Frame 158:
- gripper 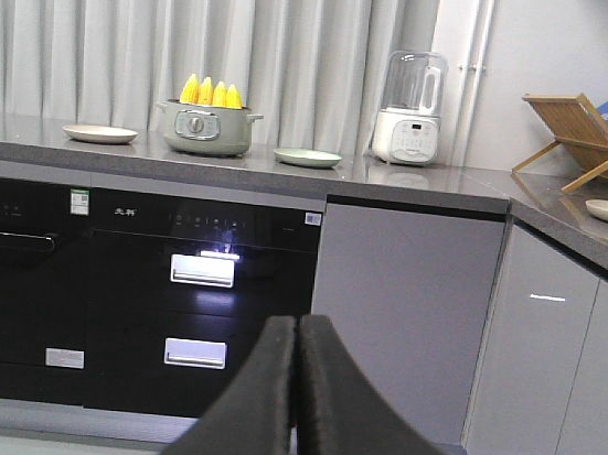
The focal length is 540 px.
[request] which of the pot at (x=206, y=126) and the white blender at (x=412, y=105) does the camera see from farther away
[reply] The white blender
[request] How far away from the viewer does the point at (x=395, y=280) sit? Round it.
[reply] Roughly 1.4 m
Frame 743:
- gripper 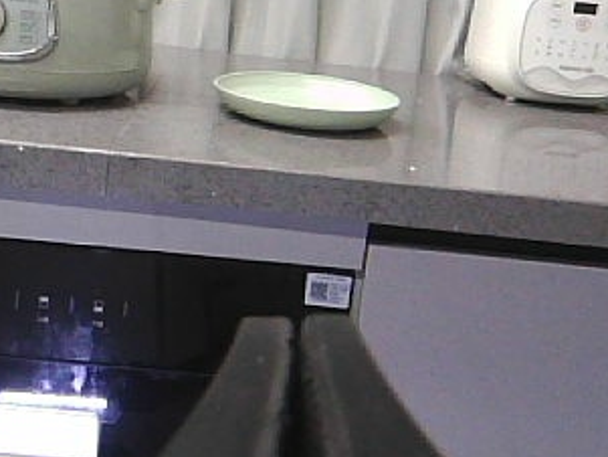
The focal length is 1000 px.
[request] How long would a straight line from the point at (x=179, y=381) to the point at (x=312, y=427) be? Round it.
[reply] Roughly 0.8 m
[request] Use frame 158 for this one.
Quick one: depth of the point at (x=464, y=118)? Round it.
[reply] Roughly 1.9 m
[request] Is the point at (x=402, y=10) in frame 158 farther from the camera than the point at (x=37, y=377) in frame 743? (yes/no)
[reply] Yes
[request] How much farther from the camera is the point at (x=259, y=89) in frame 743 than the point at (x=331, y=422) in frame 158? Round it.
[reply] 1.0 m
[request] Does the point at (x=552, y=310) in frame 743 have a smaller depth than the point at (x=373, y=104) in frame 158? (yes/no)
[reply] Yes
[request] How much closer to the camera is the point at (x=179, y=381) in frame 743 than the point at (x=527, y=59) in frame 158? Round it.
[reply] 1.0 m
